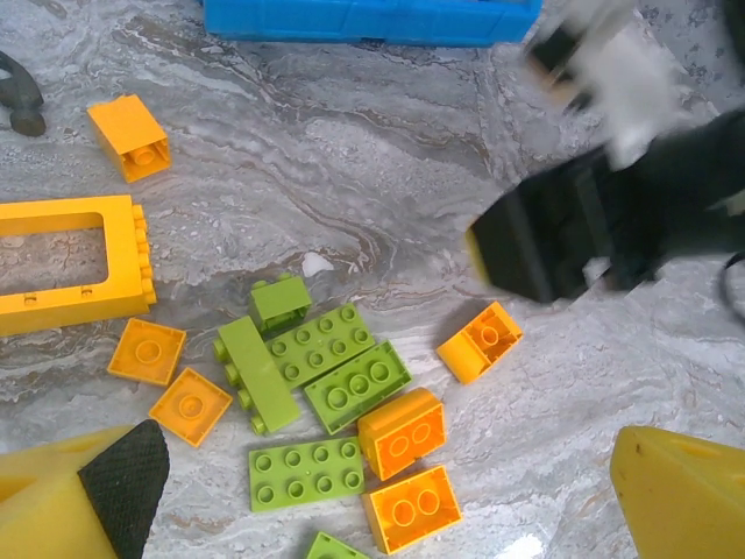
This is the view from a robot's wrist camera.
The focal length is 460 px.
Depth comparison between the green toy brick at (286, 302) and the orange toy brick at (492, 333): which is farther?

The orange toy brick sits farther back.

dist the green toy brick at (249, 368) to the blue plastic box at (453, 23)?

It comes to 35 cm.

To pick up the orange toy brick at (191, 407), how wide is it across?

3 cm wide.

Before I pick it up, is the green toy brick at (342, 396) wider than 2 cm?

yes

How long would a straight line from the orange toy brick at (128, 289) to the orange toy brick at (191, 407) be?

It's about 7 cm.

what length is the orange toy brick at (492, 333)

around 6 cm

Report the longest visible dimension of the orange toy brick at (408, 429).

I make the orange toy brick at (408, 429) about 5 cm.

